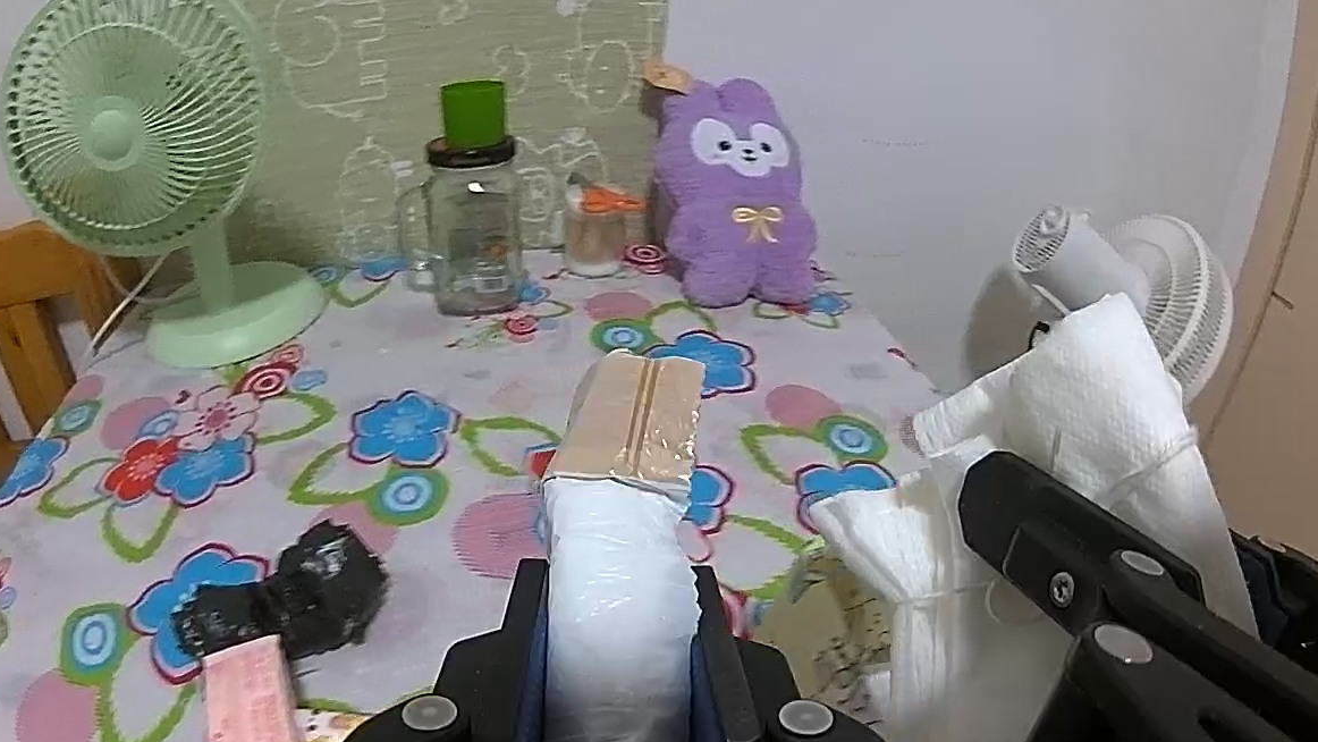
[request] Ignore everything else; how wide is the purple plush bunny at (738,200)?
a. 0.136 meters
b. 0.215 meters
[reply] a.
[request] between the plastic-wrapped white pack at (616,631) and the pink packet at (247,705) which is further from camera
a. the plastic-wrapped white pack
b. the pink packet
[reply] b.
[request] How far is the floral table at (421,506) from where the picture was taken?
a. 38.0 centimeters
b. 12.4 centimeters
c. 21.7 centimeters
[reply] a.
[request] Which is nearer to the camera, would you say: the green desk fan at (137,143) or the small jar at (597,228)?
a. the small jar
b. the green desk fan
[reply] b.
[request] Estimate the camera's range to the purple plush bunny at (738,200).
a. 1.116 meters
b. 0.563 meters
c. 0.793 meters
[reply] b.
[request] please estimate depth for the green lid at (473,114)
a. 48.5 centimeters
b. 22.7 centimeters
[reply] a.
